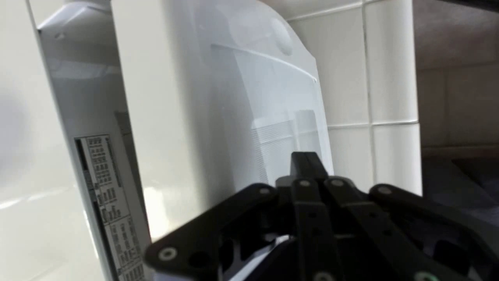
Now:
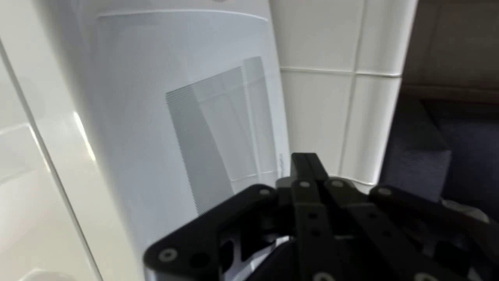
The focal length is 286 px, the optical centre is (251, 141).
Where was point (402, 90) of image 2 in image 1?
[430, 153]
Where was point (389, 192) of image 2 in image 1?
on the gripper
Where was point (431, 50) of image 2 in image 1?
[449, 112]
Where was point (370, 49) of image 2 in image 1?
[381, 101]
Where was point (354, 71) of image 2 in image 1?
[370, 122]
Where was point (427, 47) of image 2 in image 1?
[444, 109]
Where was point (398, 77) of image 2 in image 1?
[416, 123]
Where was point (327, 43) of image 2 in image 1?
[339, 102]
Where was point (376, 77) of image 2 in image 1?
[392, 126]
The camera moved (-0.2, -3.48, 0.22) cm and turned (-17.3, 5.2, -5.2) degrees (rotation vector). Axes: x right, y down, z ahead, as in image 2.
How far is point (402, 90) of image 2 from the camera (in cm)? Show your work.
Match in image 1: (430, 153)
Lens distortion: small
Without the rotation = (430, 153) rotated by (17.3, -5.2, 5.2) degrees = (402, 82)
Disparity in y = 82 - 90 = -8 px, too small to triangulate
Depth by eye: about 116.7 cm
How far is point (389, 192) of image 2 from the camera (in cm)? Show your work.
Match in image 1: it moves with the camera, so can't triangulate
Depth by eye: about 11.9 cm
